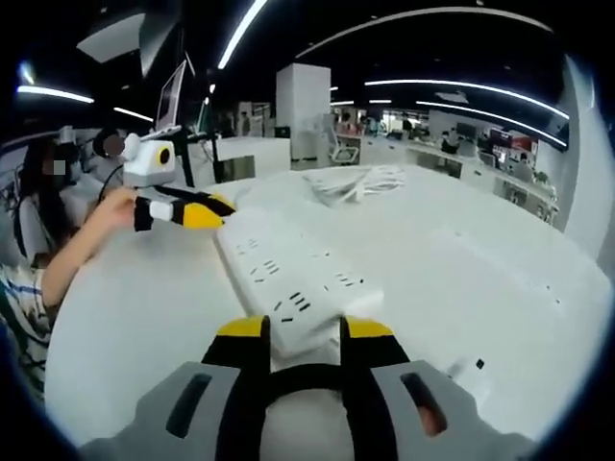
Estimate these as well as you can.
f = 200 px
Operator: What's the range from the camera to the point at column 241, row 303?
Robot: 6.6 inches.
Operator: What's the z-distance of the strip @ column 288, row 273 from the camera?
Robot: 6.5 inches.
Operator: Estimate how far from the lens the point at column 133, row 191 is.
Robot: 8.1 inches.
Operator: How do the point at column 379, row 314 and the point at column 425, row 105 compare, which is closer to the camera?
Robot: The point at column 379, row 314.
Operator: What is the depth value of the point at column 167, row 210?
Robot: 8.1 inches.
